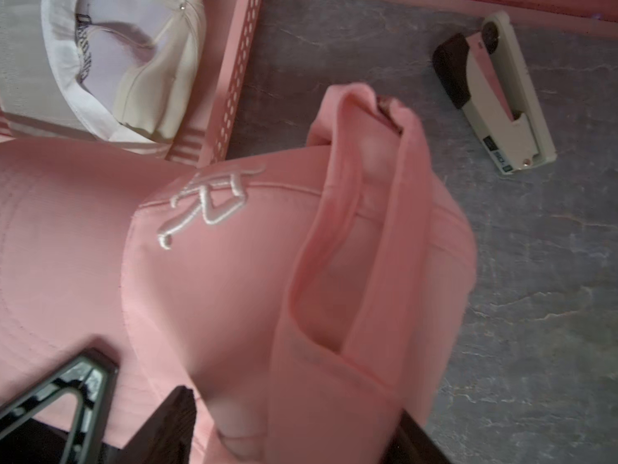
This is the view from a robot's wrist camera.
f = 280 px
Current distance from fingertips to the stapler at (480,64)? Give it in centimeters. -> 35.4 centimeters in a straight line.
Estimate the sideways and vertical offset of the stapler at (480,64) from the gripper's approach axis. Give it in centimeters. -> The gripper should go 20.5 centimeters to the right and 11.3 centimeters up.
